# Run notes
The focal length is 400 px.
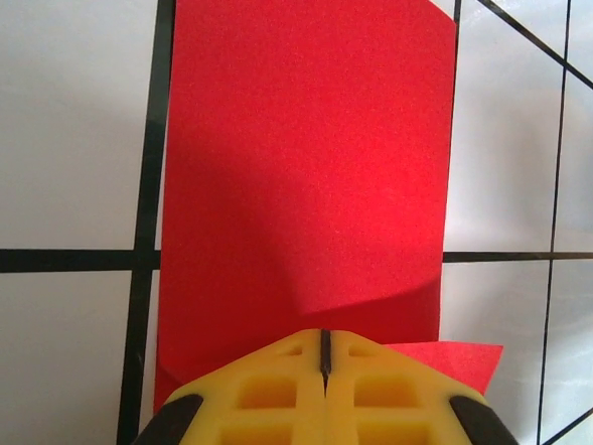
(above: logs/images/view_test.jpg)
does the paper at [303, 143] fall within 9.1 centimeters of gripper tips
yes

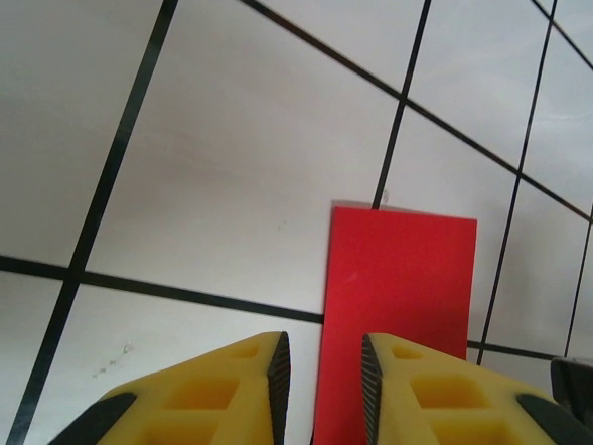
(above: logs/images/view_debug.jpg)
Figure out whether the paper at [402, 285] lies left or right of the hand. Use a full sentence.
With the gripper as reference, the paper at [402, 285] sits to the right.

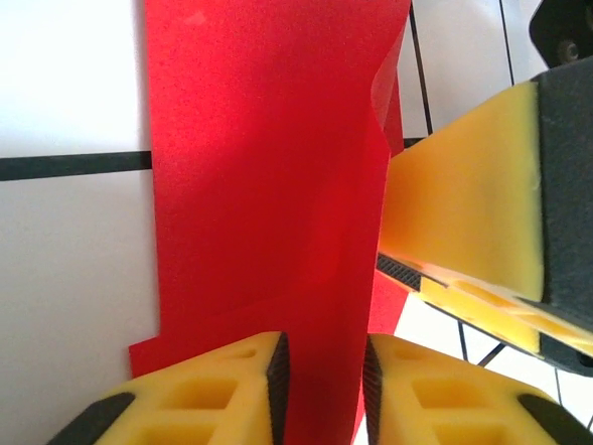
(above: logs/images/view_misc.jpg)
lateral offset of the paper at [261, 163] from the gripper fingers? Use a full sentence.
Measured left/right from the fingertips, the paper at [261, 163] sits 1.7 centimeters to the left.

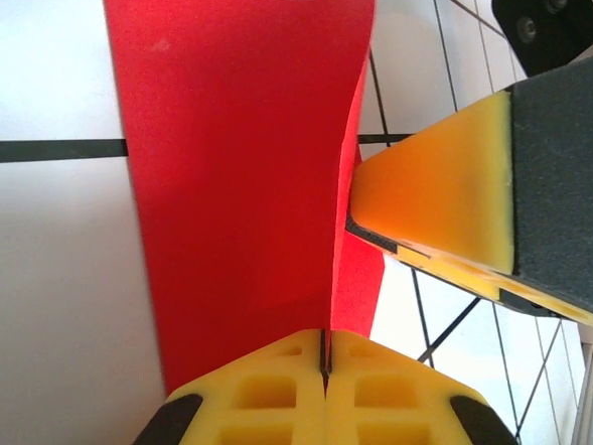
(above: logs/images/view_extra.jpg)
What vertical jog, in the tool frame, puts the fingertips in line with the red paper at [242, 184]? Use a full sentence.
Seen from the wrist camera, the red paper at [242, 184] sits off the gripper axis vertically, at 2.9 centimeters up.

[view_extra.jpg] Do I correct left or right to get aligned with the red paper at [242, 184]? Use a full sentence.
With the gripper as reference, the red paper at [242, 184] sits to the left.

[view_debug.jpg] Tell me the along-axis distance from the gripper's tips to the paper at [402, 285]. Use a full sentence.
Counting only the direction the gripper points, the paper at [402, 285] is ahead of the jaw tips by 7.7 centimeters.

